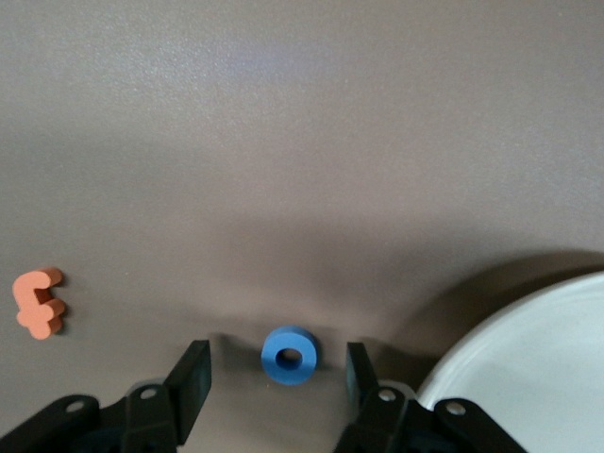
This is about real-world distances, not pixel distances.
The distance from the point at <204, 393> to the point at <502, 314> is 0.12 m.
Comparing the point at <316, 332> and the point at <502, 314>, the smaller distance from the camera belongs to the point at <502, 314>.
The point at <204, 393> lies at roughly 0.15 m from the camera.
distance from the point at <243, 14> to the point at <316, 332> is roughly 0.14 m
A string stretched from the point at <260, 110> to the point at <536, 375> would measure 0.17 m.
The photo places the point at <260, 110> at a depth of 0.15 m.
